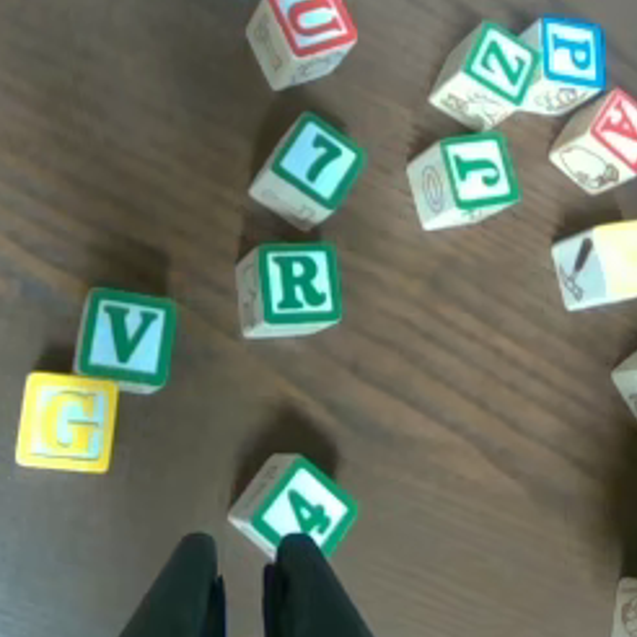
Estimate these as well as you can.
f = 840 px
Any idea how wide the green-framed cube near 125,330 is? [centimetres] A rough figure will do. Number only.
Answer:
3
Looking at the picture, what's the actual width of the yellow-faced cube near 68,410? [centimetres] A rough figure will do. Number only.
Answer:
3
How long would a straight line from the green-framed cube near 125,330 to the yellow-faced cube near 68,410 be? [centimetres] A rough figure will do. Number only.
Answer:
3
Tell me how far into the scene the green-framed cube near 125,330 sits, measured from the camera. [centimetres] A rough figure will do. Number only.
Answer:
29
